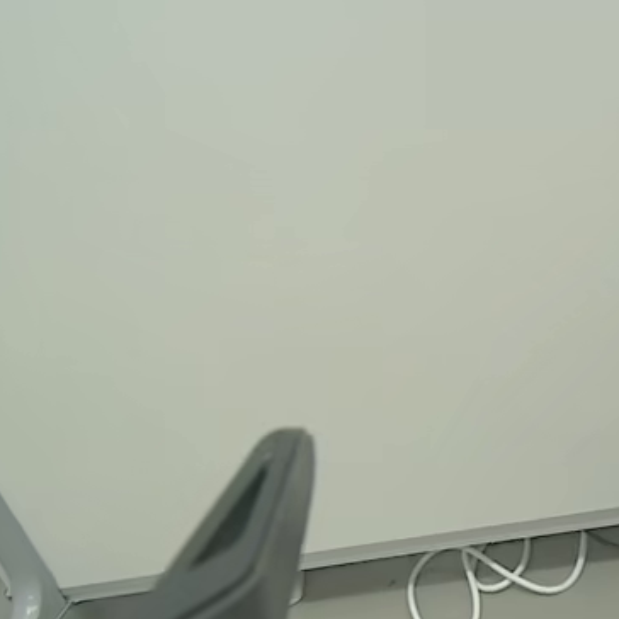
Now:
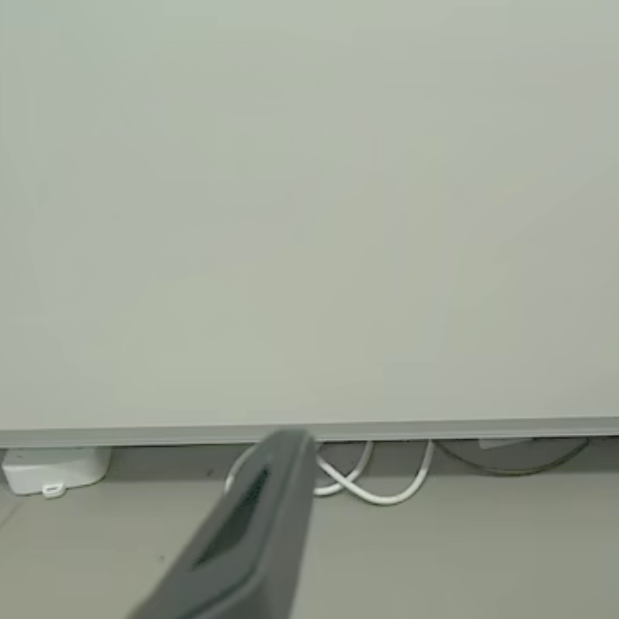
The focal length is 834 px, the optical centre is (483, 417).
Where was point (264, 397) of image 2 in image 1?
[435, 509]
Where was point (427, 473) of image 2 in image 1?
[585, 561]
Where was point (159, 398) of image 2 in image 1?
[346, 522]
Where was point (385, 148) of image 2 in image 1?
[518, 288]
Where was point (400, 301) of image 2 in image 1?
[544, 412]
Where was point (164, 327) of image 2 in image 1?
[347, 461]
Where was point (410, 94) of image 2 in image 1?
[534, 242]
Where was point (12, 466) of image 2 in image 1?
hidden
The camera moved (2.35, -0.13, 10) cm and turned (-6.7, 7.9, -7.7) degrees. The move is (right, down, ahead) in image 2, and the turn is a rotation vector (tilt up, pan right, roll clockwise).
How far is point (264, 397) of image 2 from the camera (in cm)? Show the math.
Same point in image 1: (435, 509)
Lens distortion: small
Without the rotation = (435, 509) rotated by (6.7, -7.9, 7.7) degrees = (313, 397)
Disparity in x = 313 - 264 = 49 px
Pixels from centre = 313 - 483 = -170 px
Depth = (focal length × move right - pixels from centre × move ahead) / disparity = (834 × 2.35 - (-170) × 10) / 49 = (1959.9 - (-1700)) / 49 = 3659.9 / 49 = 74.7 cm
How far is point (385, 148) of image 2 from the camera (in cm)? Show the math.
Same point in image 1: (518, 288)
Lens distortion: small
Without the rotation = (518, 288) rotated by (6.7, -7.9, 7.7) degrees = (427, 184)
Disparity in x = 427 - 385 = 42 px
Pixels from centre = 427 - 483 = -56 px
Depth = (focal length × move right - pixels from centre × move ahead) / disparity = (834 × 2.35 - (-56) × 10) / 42 = (1959.9 - (-560)) / 42 = 2519.9 / 42 = 60.0 cm
